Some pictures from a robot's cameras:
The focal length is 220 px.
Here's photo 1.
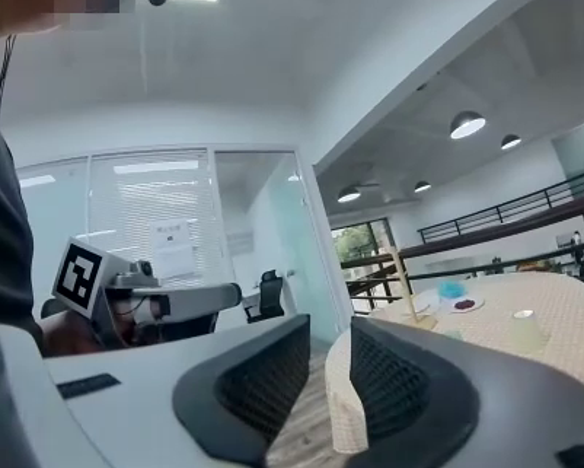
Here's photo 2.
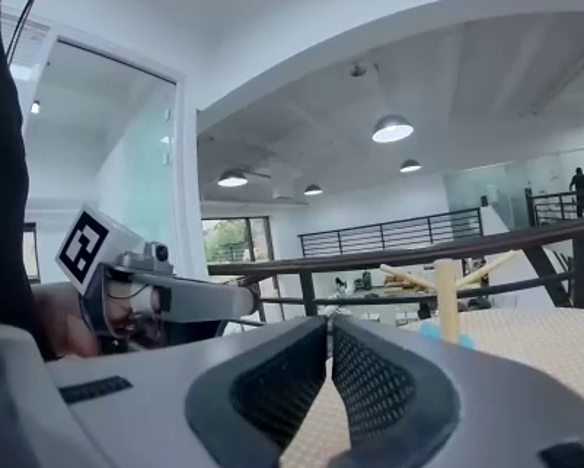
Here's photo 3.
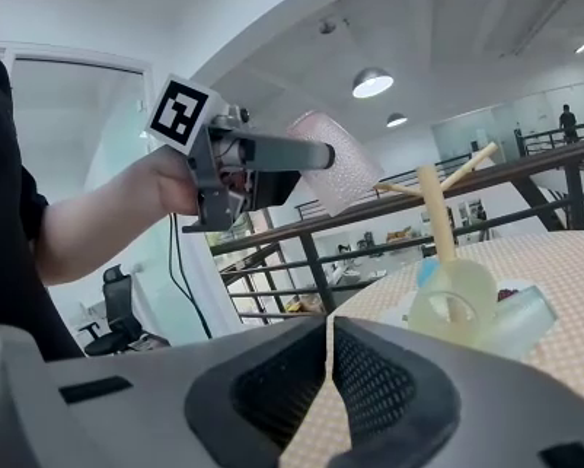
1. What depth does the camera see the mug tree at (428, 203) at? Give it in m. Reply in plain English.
Judging by eye, the mug tree at (428, 203) is 0.20 m from the camera.
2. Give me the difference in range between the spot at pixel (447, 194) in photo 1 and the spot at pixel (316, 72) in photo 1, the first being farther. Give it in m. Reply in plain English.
Relative to the spot at pixel (316, 72) in photo 1, the spot at pixel (447, 194) in photo 1 is further back by 3.67 m.
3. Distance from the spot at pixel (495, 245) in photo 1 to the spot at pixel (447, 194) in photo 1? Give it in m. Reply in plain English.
The spot at pixel (495, 245) in photo 1 lies at a distance from the spot at pixel (447, 194) in photo 1 of about 2.21 m.
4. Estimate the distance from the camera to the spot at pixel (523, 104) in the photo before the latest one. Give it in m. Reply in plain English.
The distance between the lens and the spot at pixel (523, 104) in the photo before the latest one is 3.11 m.
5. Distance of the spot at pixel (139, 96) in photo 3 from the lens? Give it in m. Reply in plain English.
The spot at pixel (139, 96) in photo 3 appears at a camera distance of 1.29 m.
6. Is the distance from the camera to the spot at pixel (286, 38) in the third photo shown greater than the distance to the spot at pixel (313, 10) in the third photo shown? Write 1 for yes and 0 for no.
1
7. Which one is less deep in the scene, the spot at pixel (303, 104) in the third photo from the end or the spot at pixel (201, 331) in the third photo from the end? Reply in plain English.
Between the spot at pixel (303, 104) in the third photo from the end and the spot at pixel (201, 331) in the third photo from the end, the one more in the foreground is the spot at pixel (201, 331) in the third photo from the end.
